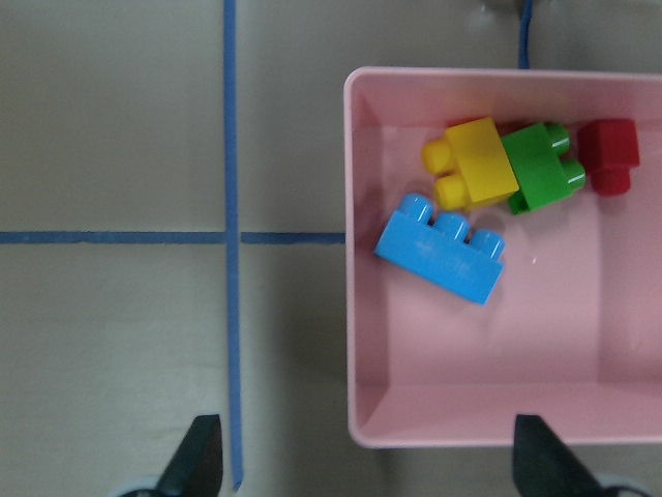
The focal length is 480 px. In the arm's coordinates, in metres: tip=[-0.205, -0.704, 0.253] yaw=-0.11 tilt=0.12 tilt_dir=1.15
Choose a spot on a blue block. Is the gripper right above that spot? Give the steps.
Blue block: at (435, 253)
Spot straight below the gripper: (345, 343)
Offset right in the picture ≈ 0.072 m
Offset up in the picture ≈ 0.055 m
Picture right, in the arm's axes = (cos(yaw), sin(yaw)) = (cos(-0.11), sin(-0.11)) = (0.994, -0.110)
Picture up, in the arm's axes = (-sin(yaw), cos(yaw)) = (0.110, 0.994)
Move = offset right × picture right + offset up × picture up = 0.072 × (0.994, -0.110) + 0.055 × (0.110, 0.994) = (0.078, 0.047) m
Goal = tip + move = (-0.205, -0.704) + (0.078, 0.047) = (-0.127, -0.657) m
Distance to move = √(0.078² + 0.047²) = 0.091 m
Lined up (within 0.02 m)? 0.091 ≥ 0.02, so no
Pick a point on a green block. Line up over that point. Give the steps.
Green block: at (548, 180)
Spot straight below the gripper: (345, 343)
Offset right in the picture ≈ 0.158 m
Offset up in the picture ≈ 0.109 m
Picture right, in the arm's axes = (cos(yaw), sin(yaw)) = (cos(-0.11), sin(-0.11)) = (0.994, -0.110)
Picture up, in the arm's axes = (-sin(yaw), cos(yaw)) = (0.110, 0.994)
Move = offset right × picture right + offset up × picture up = 0.158 × (0.994, -0.110) + 0.109 × (0.110, 0.994) = (0.169, 0.091) m
Goal = tip + move = (-0.205, -0.704) + (0.169, 0.091) = (-0.036, -0.613) m
Distance to move = √(0.169² + 0.091²) = 0.192 m
Lined up before the move (within 0.02 m)? 0.192 ≥ 0.02, so no
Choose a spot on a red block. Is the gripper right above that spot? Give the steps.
Red block: at (607, 145)
Spot straight below the gripper: (345, 343)
Offset right in the picture ≈ 0.206 m
Offset up in the picture ≈ 0.136 m
Picture right, in the arm's axes = (cos(yaw), sin(yaw)) = (cos(-0.11), sin(-0.11)) = (0.994, -0.110)
Picture up, in the arm's axes = (-sin(yaw), cos(yaw)) = (0.110, 0.994)
Move = offset right × picture right + offset up × picture up = 0.206 × (0.994, -0.110) + 0.136 × (0.110, 0.994) = (0.220, 0.113) m
Goal = tip + move = (-0.205, -0.704) + (0.220, 0.113) = (0.015, -0.591) m
Distance to move = √(0.220² + 0.113²) = 0.247 m
Lined up (within 0.02 m)? 0.247 ≥ 0.02, so no
